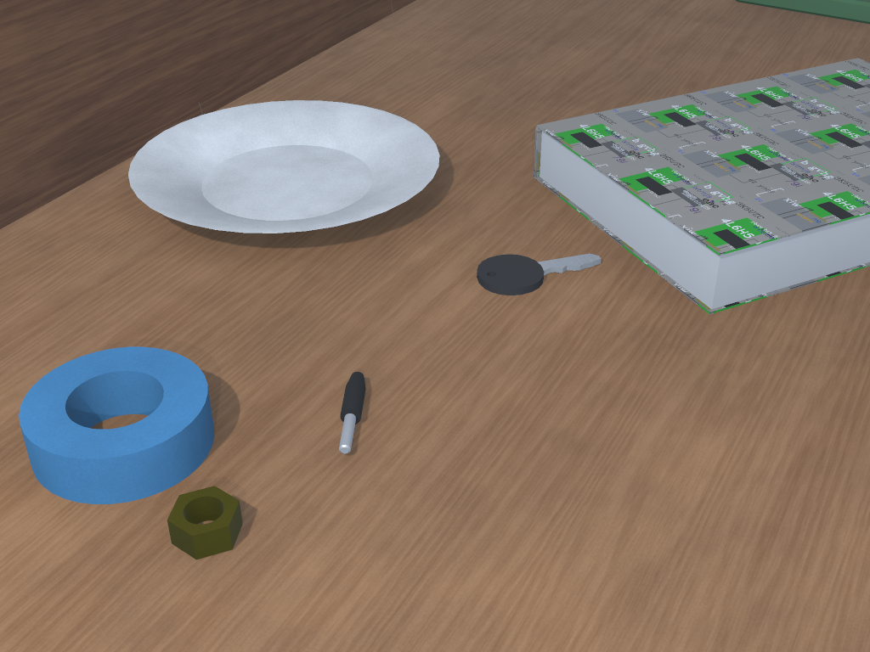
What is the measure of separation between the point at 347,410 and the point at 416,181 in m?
0.16

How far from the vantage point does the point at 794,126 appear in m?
0.53

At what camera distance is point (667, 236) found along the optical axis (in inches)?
18.04

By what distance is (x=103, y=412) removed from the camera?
0.39 meters

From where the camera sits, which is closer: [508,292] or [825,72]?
[508,292]

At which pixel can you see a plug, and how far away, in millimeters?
[352,409], 380 millimeters

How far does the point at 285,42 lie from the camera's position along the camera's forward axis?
0.96 meters

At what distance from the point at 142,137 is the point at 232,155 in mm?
304

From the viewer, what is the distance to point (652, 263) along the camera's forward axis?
0.47 metres

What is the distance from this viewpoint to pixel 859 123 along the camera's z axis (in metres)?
0.53

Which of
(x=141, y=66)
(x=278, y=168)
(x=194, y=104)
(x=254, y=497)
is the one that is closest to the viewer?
(x=254, y=497)

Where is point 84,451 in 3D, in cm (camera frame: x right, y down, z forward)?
(-11.0, 3.9, 34.4)

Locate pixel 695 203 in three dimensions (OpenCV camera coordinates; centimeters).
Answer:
(10.9, -5.2, 46.1)

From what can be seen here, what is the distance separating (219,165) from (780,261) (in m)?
0.28

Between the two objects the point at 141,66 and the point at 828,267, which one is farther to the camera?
the point at 141,66

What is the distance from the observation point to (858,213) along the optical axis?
0.45 meters

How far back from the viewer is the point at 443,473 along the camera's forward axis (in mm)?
363

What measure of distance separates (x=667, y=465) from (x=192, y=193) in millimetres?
269
